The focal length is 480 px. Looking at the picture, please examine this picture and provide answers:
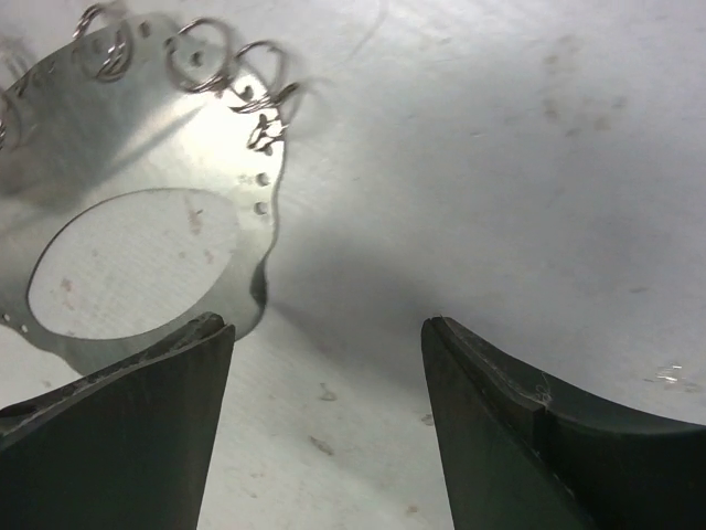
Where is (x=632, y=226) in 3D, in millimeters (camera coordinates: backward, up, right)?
(-131, 10, 75)

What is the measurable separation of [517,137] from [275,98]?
71 mm

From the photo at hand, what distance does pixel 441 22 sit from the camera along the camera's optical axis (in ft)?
0.415

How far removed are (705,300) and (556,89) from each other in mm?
71

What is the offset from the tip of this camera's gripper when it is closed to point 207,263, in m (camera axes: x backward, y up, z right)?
(-0.020, 0.019, -0.043)

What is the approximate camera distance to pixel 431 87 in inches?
5.21

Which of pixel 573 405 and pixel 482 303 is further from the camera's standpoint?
pixel 482 303

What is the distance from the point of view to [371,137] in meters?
0.141

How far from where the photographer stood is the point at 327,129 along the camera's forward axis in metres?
0.143

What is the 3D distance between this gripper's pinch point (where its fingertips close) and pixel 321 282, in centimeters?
1.7

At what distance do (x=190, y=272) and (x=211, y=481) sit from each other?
3.88 inches

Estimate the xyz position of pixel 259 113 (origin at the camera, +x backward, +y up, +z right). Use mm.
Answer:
(-147, 47, -29)

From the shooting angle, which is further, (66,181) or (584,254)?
(66,181)

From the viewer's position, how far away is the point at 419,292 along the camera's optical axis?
153 millimetres

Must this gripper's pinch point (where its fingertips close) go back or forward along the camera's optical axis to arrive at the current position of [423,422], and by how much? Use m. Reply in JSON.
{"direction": "forward", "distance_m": 0.020}

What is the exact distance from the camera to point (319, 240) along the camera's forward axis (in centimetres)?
15.6

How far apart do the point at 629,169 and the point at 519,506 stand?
0.093 m

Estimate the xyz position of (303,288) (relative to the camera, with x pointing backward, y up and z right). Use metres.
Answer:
(-0.163, -0.008, -0.017)

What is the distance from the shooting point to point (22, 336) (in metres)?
0.207

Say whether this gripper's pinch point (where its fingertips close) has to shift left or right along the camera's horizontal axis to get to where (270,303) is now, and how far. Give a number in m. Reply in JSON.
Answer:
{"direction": "left", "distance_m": 0.020}

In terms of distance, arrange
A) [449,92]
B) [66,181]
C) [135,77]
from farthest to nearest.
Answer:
[66,181], [135,77], [449,92]

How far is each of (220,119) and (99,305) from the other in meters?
0.095

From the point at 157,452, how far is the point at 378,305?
0.285 ft

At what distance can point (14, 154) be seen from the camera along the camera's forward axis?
175mm

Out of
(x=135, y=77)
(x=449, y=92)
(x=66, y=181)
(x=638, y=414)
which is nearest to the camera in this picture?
(x=638, y=414)

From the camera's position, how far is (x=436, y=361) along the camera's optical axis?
0.134 m

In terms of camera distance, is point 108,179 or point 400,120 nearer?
point 400,120
